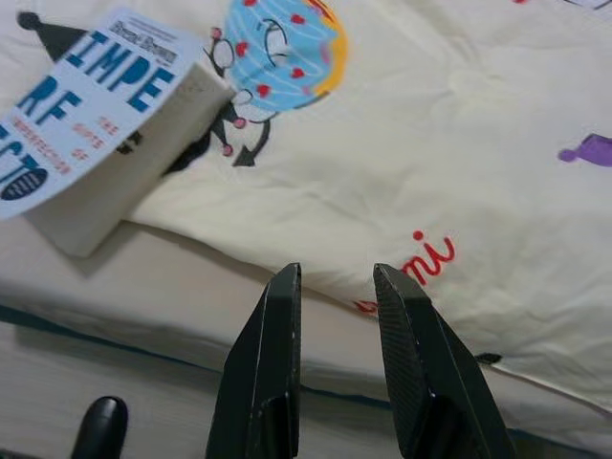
- Give the depth of the point at [496, 304] relative to the camera.
[1] 41.1 centimetres [2] 12.1 centimetres [3] 27.3 centimetres [4] 18.2 centimetres
- 3
- Which would the camera see as farther away: the point at [373, 15] or the point at [276, 235]?
[1] the point at [276, 235] [2] the point at [373, 15]
- 2
- Please report the distance between the lens and the point at [394, 56].
[1] 22.9 centimetres [2] 32.6 centimetres
- 2
- Distance of the point at [281, 220] from camera < 70 centimetres?
[1] No [2] Yes
- 2
- I want to know how far the point at [492, 364] is from the camera.
[1] 11.2 centimetres [2] 18.3 centimetres [3] 29.9 centimetres
- 3
- What's the camera depth reading for the point at [245, 177]?
[1] 18.8 centimetres [2] 30.8 centimetres [3] 82.5 centimetres [4] 50.4 centimetres
- 2
